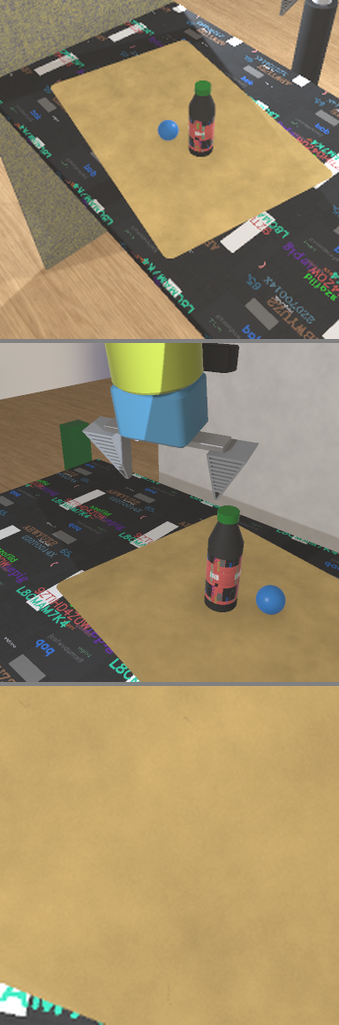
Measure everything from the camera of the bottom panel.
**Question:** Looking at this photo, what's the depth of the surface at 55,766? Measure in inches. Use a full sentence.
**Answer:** The estimated depth of the surface at 55,766 from the camera is 13.7 inches.

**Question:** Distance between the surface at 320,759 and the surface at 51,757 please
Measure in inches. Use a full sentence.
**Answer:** The straight-line distance between the surface at 320,759 and the surface at 51,757 is 4.4 inches.

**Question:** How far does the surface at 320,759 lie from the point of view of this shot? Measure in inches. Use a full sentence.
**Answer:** The scene depth at the surface at 320,759 is 14.3 inches.

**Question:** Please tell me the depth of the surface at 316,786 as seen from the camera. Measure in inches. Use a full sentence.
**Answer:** As far as I can tell, the surface at 316,786 is 14.4 inches from the camera.

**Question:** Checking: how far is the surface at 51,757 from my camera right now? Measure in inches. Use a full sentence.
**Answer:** The picture puts the surface at 51,757 at a depth of 13.7 inches.

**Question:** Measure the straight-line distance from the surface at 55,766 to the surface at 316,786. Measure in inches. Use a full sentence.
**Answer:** The Euclidean distance from the surface at 55,766 to the surface at 316,786 measures 4.3 inches.

